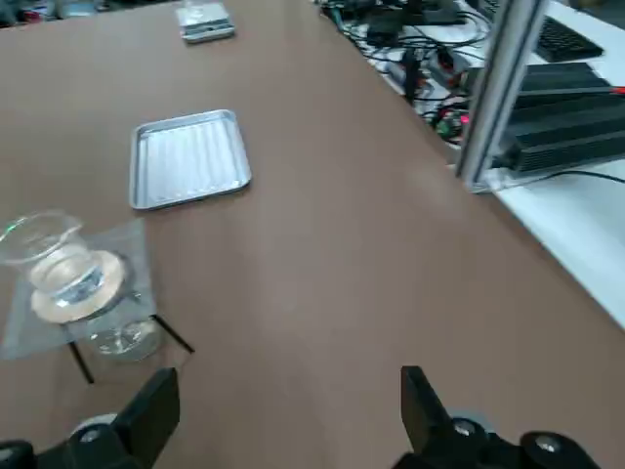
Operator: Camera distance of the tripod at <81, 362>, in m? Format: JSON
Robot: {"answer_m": 0.410}
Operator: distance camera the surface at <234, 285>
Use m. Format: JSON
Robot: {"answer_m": 0.505}
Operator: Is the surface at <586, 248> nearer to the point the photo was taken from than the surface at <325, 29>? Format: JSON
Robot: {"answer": true}
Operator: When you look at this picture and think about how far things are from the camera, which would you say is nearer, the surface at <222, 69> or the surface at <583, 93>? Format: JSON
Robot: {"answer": "surface at <583, 93>"}
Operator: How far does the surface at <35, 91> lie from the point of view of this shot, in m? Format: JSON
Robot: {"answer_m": 0.896}
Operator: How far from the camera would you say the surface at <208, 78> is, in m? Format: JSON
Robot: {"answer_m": 0.899}
